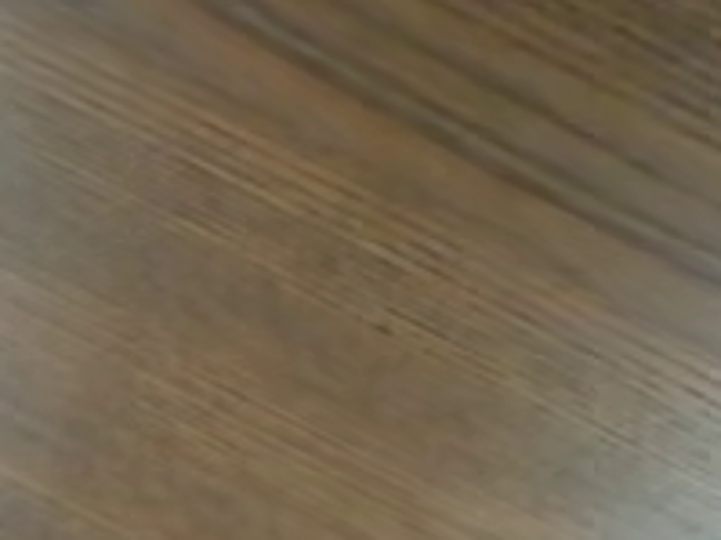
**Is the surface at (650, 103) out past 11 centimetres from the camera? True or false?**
True.

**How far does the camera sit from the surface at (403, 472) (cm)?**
22

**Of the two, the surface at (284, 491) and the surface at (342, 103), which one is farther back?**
surface at (284, 491)

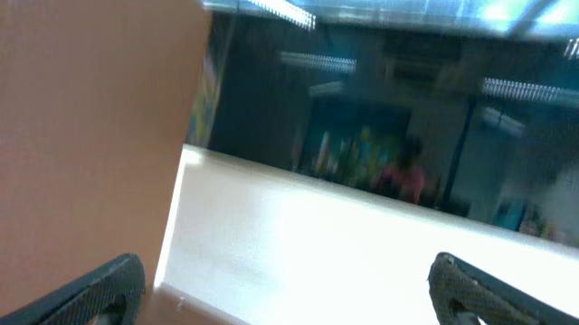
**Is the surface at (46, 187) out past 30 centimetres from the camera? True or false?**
True.

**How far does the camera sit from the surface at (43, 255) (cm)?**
52

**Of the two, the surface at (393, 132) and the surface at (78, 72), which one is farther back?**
surface at (393, 132)

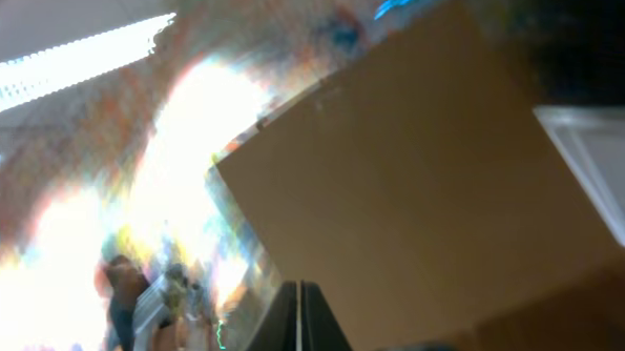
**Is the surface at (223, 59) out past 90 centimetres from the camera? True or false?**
True.

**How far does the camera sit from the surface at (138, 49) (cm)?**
153

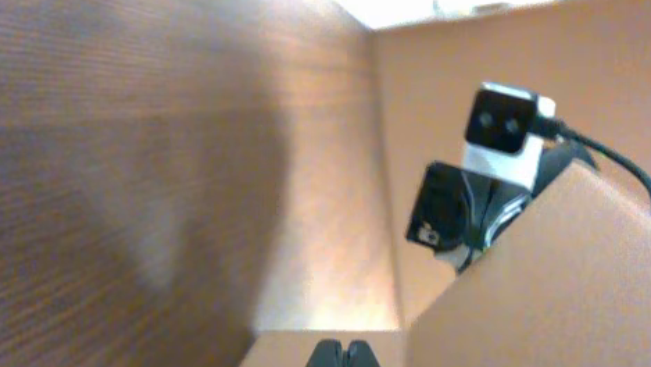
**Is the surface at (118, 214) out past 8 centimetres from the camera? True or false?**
True.

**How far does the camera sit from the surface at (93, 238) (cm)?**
17

